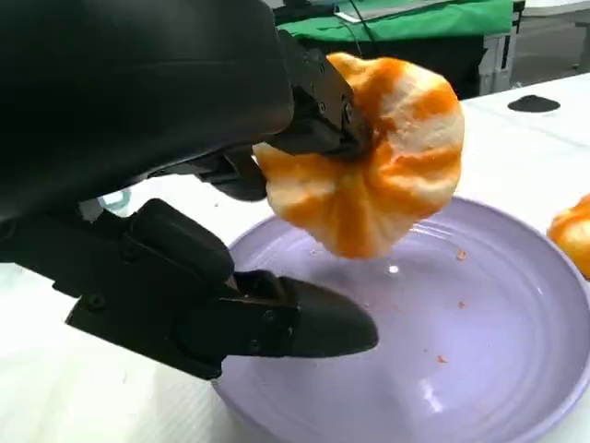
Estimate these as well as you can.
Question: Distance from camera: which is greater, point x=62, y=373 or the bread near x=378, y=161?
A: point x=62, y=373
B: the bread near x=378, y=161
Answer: A

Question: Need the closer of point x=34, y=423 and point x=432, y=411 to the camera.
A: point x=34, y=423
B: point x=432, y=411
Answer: B

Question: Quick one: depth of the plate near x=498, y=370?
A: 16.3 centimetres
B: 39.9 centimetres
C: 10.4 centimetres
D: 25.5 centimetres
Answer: A

